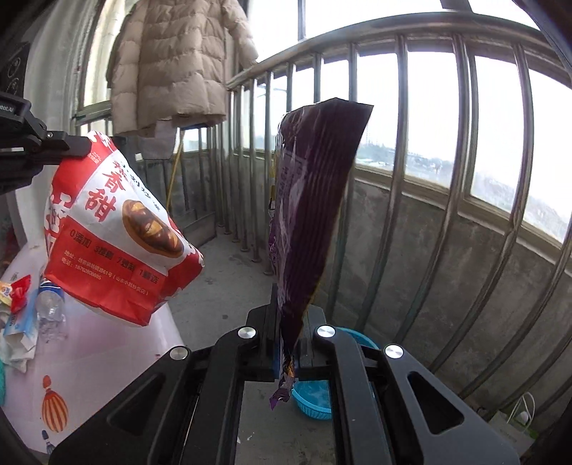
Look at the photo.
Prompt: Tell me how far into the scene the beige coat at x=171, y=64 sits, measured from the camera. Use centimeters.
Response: approx. 60.3 cm

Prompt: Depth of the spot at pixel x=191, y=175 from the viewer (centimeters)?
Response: approx. 167.3 cm

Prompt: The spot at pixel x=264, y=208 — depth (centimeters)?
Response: approx. 112.9 cm

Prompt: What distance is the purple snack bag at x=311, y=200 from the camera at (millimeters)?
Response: approx. 58 mm

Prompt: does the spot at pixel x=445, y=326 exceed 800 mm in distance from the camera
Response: nope

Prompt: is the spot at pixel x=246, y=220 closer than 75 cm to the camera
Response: nope

